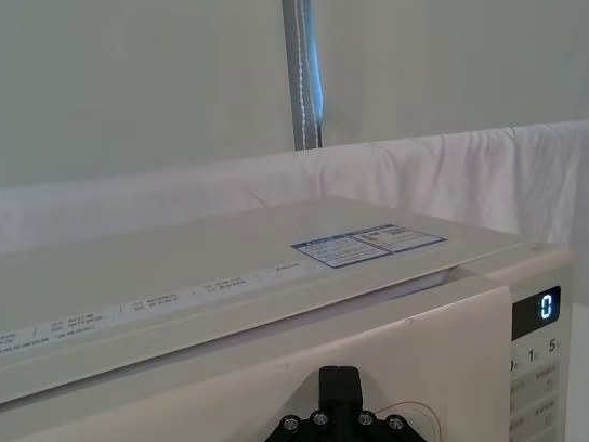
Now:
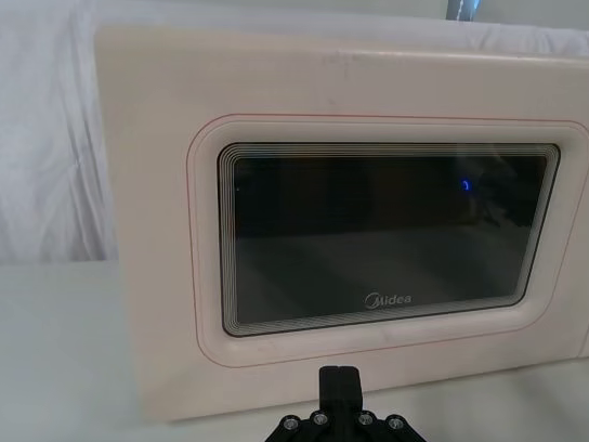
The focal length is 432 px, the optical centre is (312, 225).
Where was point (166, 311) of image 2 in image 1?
out of view
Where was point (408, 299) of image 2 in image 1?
out of view
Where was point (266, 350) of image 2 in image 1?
out of view
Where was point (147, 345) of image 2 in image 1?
out of view
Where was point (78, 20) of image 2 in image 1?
out of view
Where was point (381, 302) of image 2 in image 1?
out of view
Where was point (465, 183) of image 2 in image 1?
out of view
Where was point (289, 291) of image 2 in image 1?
out of view
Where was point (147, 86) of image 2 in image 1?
out of view
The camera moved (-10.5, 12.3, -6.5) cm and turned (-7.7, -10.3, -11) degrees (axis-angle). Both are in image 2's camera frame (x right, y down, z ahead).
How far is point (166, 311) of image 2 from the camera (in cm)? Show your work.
In image 1: out of view, so can't triangulate
Depth by eye ≈ 25.0 cm
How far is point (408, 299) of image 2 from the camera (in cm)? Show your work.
In image 1: out of view, so can't triangulate
Depth by eye ≈ 30.3 cm
